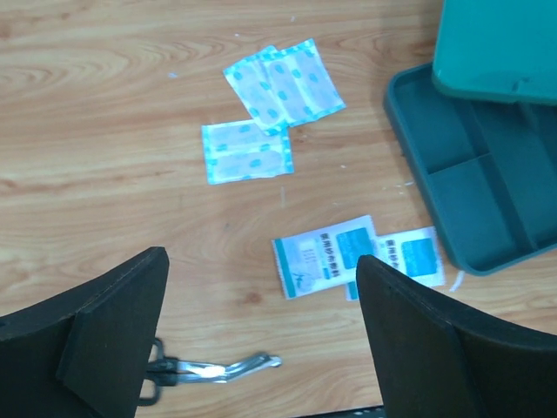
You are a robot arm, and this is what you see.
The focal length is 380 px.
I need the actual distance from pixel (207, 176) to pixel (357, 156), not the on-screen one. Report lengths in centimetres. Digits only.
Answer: 15.7
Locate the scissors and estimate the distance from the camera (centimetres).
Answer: (209, 370), 35.2 centimeters
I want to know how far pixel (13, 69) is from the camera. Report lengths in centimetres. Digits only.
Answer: 38.3
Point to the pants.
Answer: Pants not visible
